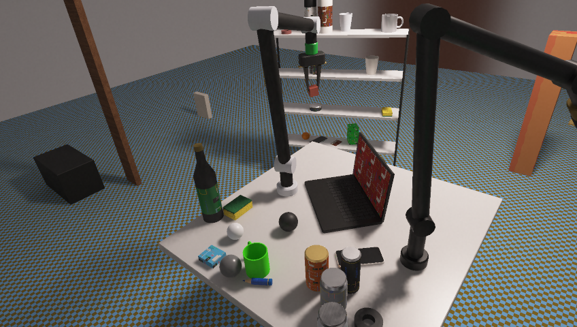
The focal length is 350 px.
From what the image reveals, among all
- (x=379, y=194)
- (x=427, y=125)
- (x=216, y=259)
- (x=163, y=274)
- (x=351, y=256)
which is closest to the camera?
(x=427, y=125)

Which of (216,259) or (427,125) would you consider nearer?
(427,125)

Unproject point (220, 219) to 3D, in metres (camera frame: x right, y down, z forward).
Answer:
(-0.251, 0.203, 1.290)

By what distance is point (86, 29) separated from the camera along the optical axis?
218.8 cm

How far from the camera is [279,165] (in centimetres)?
133.4

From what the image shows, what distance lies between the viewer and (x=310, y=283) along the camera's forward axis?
3.217 feet

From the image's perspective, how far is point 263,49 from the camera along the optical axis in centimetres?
105.3

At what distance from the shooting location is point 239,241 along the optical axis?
3.901ft

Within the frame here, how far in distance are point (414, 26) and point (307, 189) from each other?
804mm

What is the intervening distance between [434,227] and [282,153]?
57.9 cm

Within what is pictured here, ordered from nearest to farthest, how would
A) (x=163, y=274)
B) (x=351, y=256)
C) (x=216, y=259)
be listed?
1. (x=351, y=256)
2. (x=216, y=259)
3. (x=163, y=274)

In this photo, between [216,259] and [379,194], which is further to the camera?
[379,194]

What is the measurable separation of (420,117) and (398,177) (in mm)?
690

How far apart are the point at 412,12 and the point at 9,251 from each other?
104.27 inches

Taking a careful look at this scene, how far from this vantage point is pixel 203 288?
1.87 metres

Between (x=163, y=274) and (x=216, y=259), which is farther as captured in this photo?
(x=163, y=274)

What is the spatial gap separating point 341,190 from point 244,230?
1.357 ft

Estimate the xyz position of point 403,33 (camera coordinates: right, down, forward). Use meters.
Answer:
(0.670, -0.753, 2.041)

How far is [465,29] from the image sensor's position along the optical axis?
70.4 cm

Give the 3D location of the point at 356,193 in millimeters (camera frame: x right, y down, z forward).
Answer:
(265, 115, 1362)

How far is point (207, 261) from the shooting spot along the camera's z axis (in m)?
1.09

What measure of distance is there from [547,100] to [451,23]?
6.865ft

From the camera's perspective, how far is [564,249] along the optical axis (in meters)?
1.94
